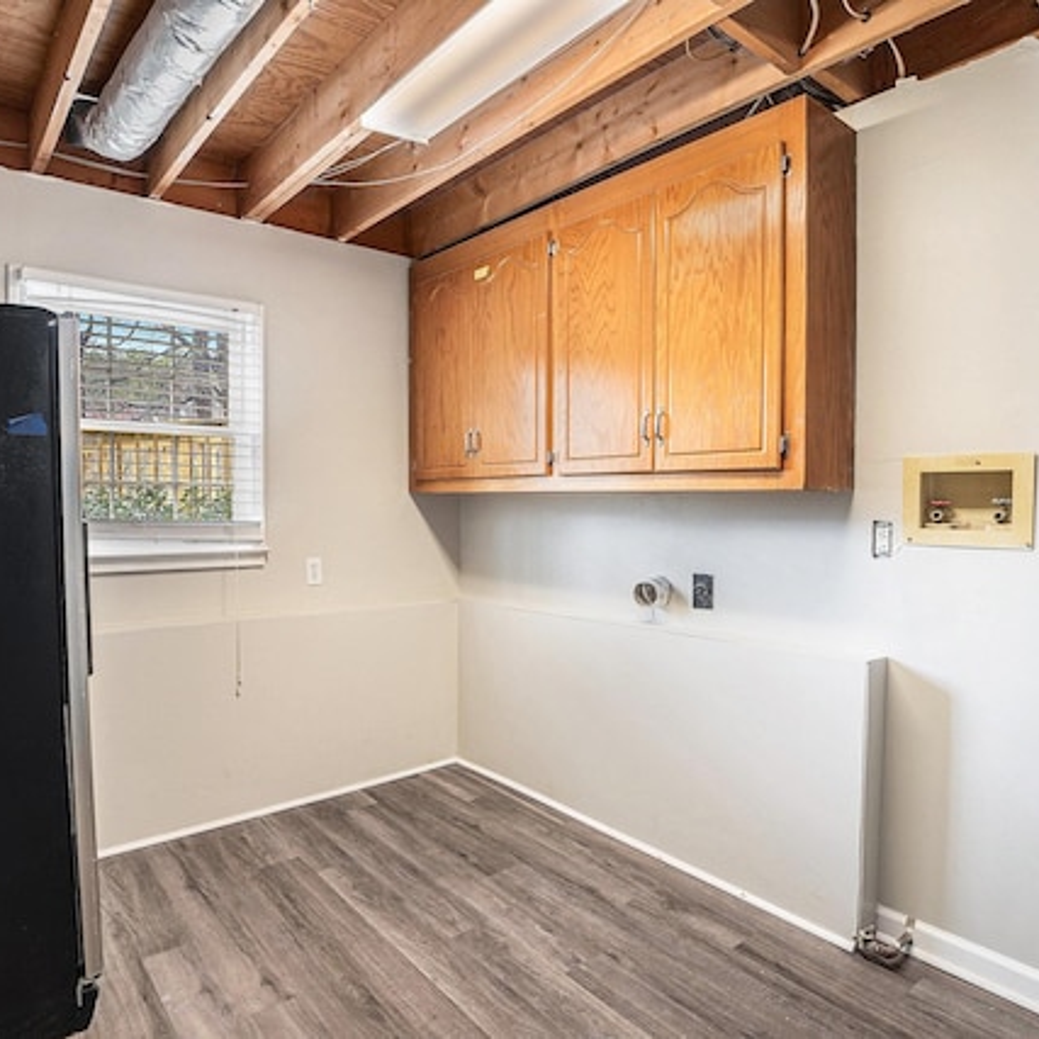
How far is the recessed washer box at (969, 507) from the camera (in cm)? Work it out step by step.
Opposite edges: (902, 501), (1036, 501)
True size ≈ 38.1 cm
Apparent size = 1036 - 902 = 134 px
Focal length ≈ 740 px
Depth = focal length · true size / apparent size = 740 · 38.1 / 134 = 210.4 cm
